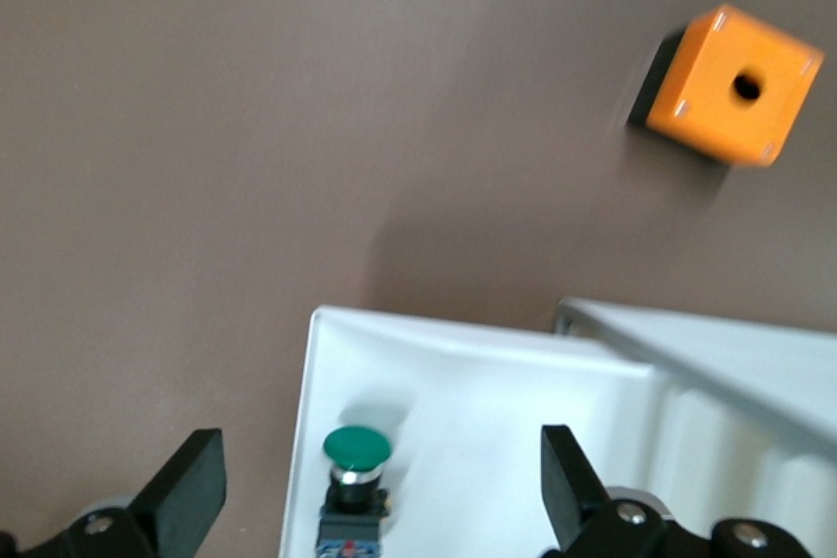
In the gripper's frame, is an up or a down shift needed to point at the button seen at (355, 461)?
down
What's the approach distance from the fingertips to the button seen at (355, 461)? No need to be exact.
about 0.11 metres
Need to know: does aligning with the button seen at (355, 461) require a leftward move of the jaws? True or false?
true
